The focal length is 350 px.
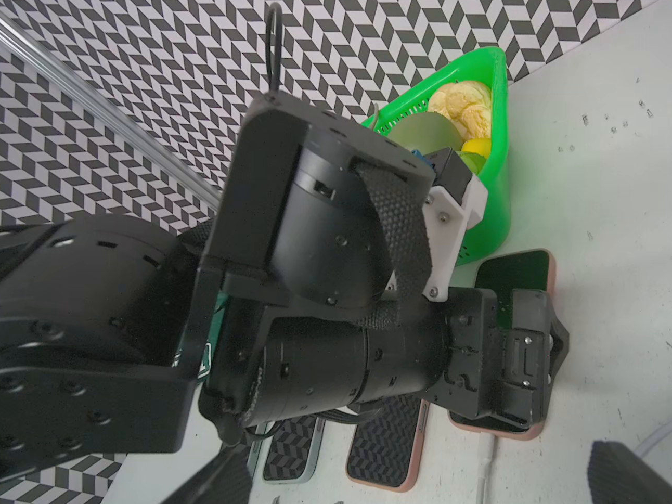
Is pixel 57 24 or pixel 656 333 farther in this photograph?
pixel 57 24

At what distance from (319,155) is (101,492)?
768 millimetres

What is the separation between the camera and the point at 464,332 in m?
0.18

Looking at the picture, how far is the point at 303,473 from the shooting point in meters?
0.32

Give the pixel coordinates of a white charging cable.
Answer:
(490,455)

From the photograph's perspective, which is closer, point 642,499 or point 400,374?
point 642,499

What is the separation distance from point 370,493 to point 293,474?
8.7 cm

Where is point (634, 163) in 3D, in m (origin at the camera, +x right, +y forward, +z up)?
(0.258, 0.270, 0.071)

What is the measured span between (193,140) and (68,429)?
2.529ft

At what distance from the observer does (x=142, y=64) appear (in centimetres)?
69.2

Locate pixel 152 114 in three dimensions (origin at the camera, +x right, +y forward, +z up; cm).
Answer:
(-37.3, 78.2, 26.5)

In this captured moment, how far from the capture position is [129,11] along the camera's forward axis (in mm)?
619

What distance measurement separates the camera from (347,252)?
0.403 ft

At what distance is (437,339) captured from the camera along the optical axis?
7.41 inches

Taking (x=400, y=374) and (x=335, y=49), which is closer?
(x=400, y=374)

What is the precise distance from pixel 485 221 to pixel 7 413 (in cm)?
30.7

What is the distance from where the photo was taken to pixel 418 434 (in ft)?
0.88

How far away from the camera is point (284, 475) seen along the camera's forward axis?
336mm
